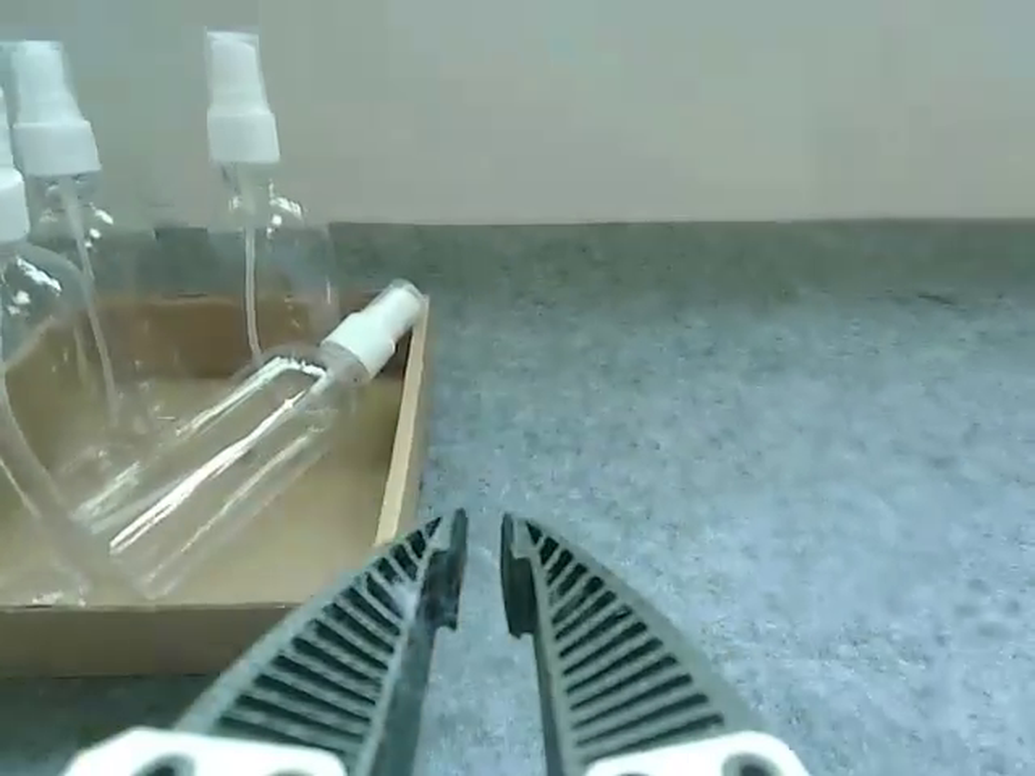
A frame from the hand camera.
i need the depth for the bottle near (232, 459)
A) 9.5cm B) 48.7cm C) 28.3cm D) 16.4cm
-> C)
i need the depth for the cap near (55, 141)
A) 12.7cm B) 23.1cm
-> B)
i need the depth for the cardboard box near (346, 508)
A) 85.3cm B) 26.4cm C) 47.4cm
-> B)
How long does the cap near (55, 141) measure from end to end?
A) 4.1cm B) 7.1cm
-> A)
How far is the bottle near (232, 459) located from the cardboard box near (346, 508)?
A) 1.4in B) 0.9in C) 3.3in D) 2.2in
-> D)
